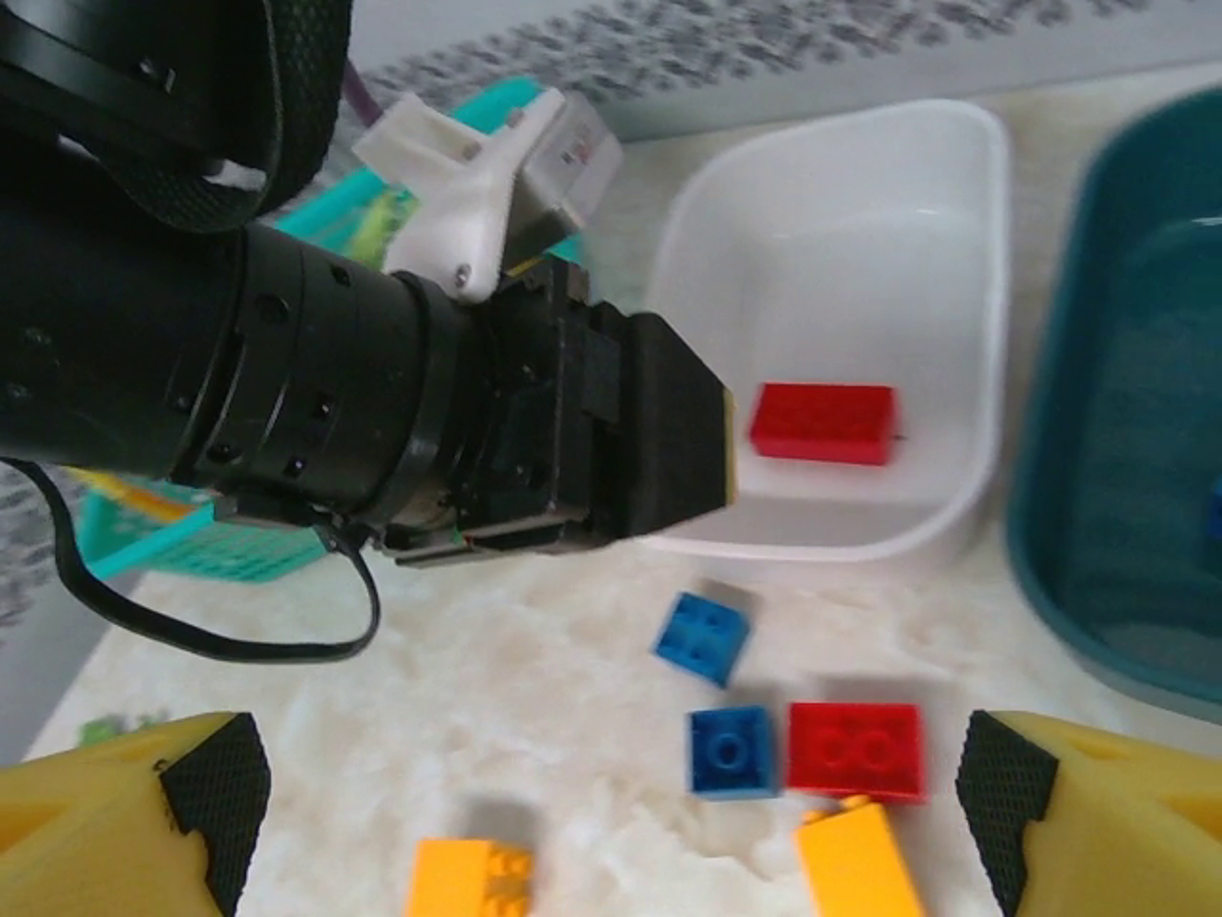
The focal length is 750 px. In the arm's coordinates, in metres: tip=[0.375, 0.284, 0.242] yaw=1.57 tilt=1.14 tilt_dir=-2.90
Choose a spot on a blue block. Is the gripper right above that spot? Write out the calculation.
Blue block: at (732, 740)
Where the gripper would land: (901, 903)
Gap right in the picture ≈ -0.054 m
Gap up in the picture ≈ 0.060 m
Picture right, in the arm's axes = (cos(yaw), sin(yaw)) = (cos(1.57), sin(1.57)) = (0.001, 1.000)
Picture up, in the arm's axes = (-sin(yaw), cos(yaw)) = (-1.000, 0.001)
Move = gap right · picture right + gap up · picture up = -0.054 · (0.001, 1.000) + 0.060 · (-1.000, 0.001) = (-0.060, -0.054) m
New position = tip + move = (0.375, 0.284) + (-0.060, -0.054) = (0.315, 0.230) m
Distance to move = √((-0.060)² + (-0.054)²) = 0.081 m
Lined up (within 0.02 m)? 0.081 ≥ 0.02, so no
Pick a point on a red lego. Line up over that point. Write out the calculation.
Red lego: at (850, 749)
Where the gripper would land: (901, 903)
Gap right in the picture ≈ -0.009 m
Gap up in the picture ≈ 0.051 m
Picture right, in the arm's axes = (cos(yaw), sin(yaw)) = (cos(1.57), sin(1.57)) = (0.001, 1.000)
Picture up, in the arm's axes = (-sin(yaw), cos(yaw)) = (-1.000, 0.001)
Move = gap right · picture right + gap up · picture up = -0.009 · (0.001, 1.000) + 0.051 · (-1.000, 0.001) = (-0.051, -0.009) m
New position = tip + move = (0.375, 0.284) + (-0.051, -0.009) = (0.324, 0.275) m
Distance to move = √((-0.051)² + (-0.009)²) = 0.052 m
Already lined up (within 0.02 m)? 0.052 ≥ 0.02, so no
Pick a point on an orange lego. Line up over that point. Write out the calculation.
Orange lego: at (464, 877)
Where the gripper would land: (901, 903)
Gap right in the picture ≈ -0.170 m
Gap up in the picture ≈ 0.017 m
Picture right, in the arm's axes = (cos(yaw), sin(yaw)) = (cos(1.57), sin(1.57)) = (0.001, 1.000)
Picture up, in the arm's axes = (-sin(yaw), cos(yaw)) = (-1.000, 0.001)
Move = gap right · picture right + gap up · picture up = -0.170 · (0.001, 1.000) + 0.017 · (-1.000, 0.001) = (-0.017, -0.170) m
New position = tip + move = (0.375, 0.284) + (-0.017, -0.170) = (0.358, 0.114) m
Distance to move = √((-0.017)² + (-0.170)²) = 0.171 m
Already lined up (within 0.02 m)? 0.171 ≥ 0.02, so no
